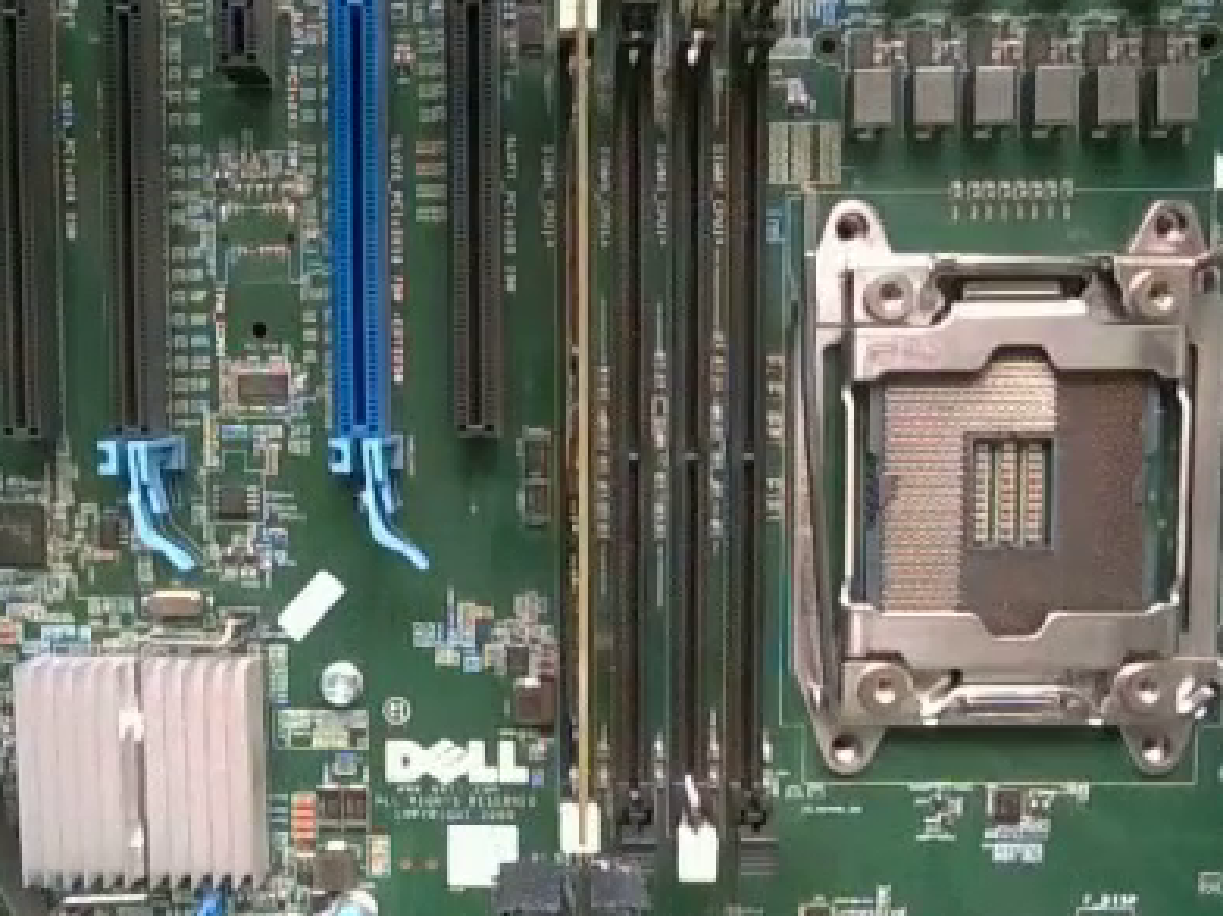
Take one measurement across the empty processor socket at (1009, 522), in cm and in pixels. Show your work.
Actual size ≈ 8.3 cm
Opposite edges: (1007, 722), (1012, 256)
Apparent size = sqrt((1012 - 1007)^2 + (722 - 256)^2) = 466 px
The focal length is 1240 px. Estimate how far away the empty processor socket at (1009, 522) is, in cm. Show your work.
Distance = focal length * actual size / apparent size = 1240 * 8.3 / 466 = 22.1 cm
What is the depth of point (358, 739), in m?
0.231
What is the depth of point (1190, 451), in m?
0.218
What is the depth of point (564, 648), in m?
0.224
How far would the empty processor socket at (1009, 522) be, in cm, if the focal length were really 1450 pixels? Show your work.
Distance = focal length * actual size / apparent size = 1450 * 8.3 / 466 = 25.8 cm
